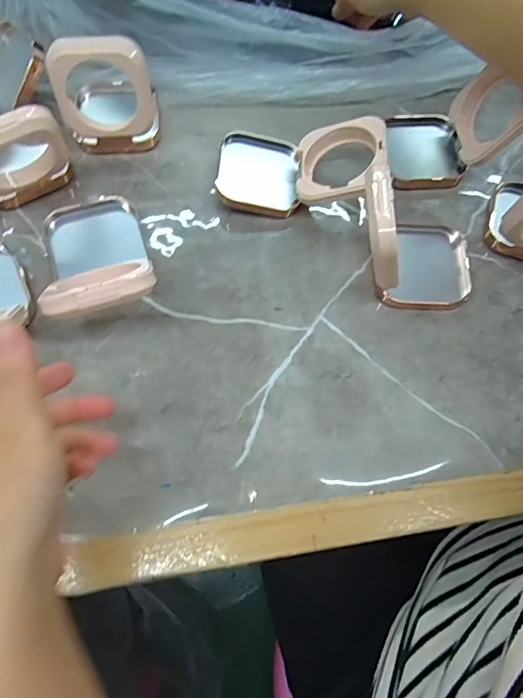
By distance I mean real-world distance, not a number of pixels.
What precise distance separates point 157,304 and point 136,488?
0.145m

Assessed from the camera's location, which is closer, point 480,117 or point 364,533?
point 364,533

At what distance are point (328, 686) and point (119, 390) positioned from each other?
0.277m

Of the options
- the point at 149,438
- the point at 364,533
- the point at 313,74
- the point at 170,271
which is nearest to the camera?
the point at 364,533

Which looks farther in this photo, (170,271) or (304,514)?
(170,271)

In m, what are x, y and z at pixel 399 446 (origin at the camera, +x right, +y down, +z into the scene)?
(0.102, 0.072, 0.345)

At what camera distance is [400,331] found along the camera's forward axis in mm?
380

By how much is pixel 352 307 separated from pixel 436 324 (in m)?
0.069

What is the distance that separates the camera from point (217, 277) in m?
0.392

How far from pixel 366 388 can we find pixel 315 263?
11.6 centimetres

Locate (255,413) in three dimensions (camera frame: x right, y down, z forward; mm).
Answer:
(-4, 48, 350)

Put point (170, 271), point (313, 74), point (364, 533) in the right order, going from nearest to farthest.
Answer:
1. point (364, 533)
2. point (170, 271)
3. point (313, 74)

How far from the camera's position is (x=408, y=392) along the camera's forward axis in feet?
1.178

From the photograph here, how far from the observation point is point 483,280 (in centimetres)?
39.7

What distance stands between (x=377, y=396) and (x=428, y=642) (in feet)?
0.556

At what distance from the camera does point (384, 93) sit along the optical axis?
18.06 inches

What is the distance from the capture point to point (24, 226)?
404 mm

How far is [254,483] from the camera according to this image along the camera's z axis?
32.9 cm

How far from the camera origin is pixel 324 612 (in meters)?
0.376

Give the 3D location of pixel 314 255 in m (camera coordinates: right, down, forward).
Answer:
(0.045, -0.081, 0.402)

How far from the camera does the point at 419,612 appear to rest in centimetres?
33.4

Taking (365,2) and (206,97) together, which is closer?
(365,2)

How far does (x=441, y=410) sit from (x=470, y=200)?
0.202 meters
